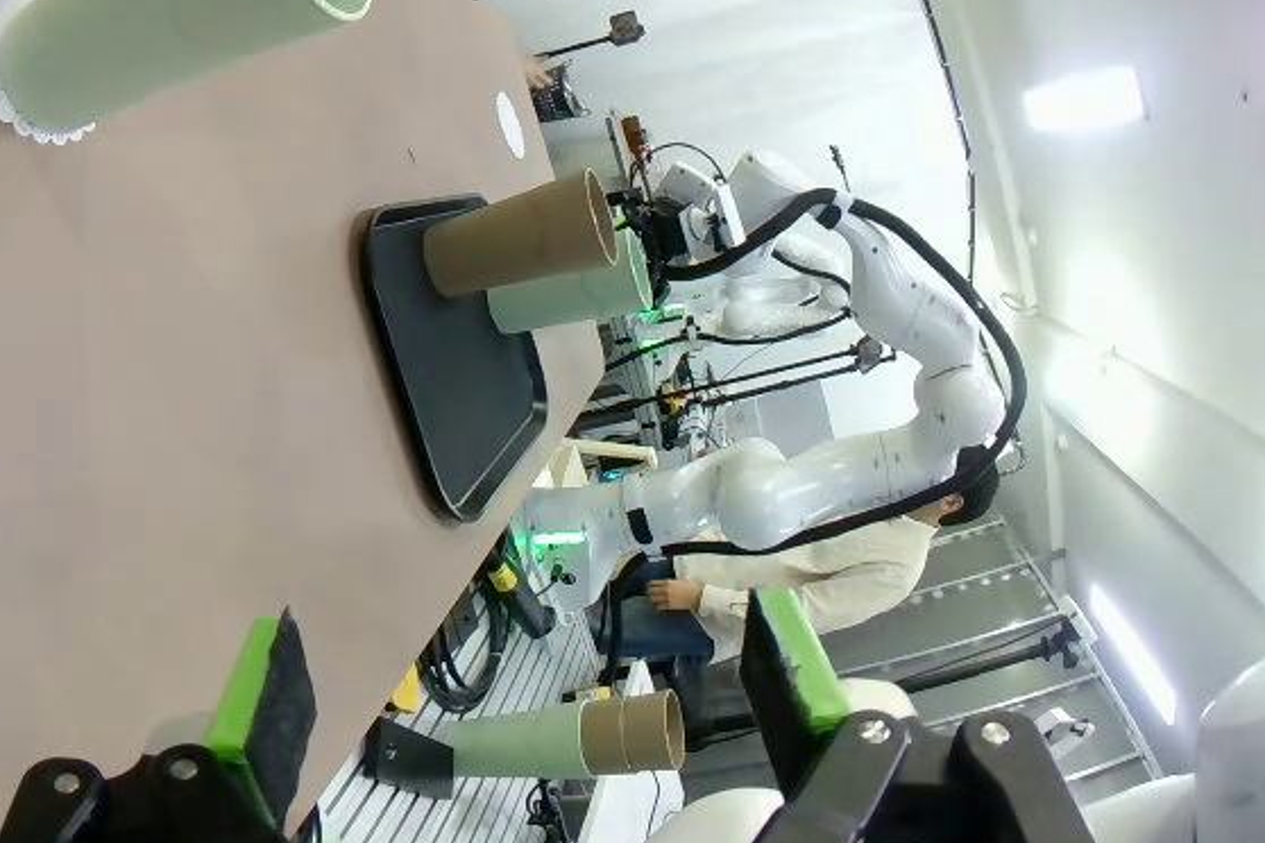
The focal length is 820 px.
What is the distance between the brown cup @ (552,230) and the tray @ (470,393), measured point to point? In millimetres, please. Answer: Approx. 170 millimeters.
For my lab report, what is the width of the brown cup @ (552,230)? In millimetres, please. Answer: Approx. 71 millimeters.
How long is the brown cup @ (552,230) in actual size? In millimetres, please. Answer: Approx. 163 millimeters.
